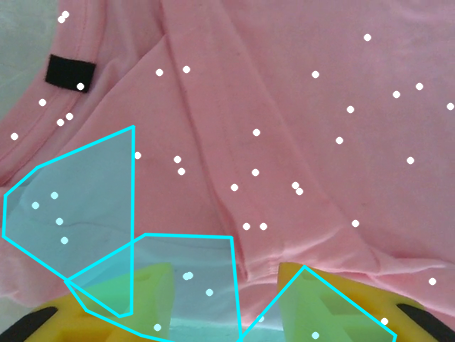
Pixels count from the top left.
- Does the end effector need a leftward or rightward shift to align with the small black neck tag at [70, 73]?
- From the hand's current position, the small black neck tag at [70, 73] is to the left.
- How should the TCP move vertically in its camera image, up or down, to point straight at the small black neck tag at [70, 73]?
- As shown by the wrist cam, the gripper reaches the small black neck tag at [70, 73] in aim by moving up.
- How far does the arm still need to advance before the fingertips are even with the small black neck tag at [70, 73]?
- The small black neck tag at [70, 73] lies ahead of the gripper tips, along the gripper axis, by 87 millimetres.
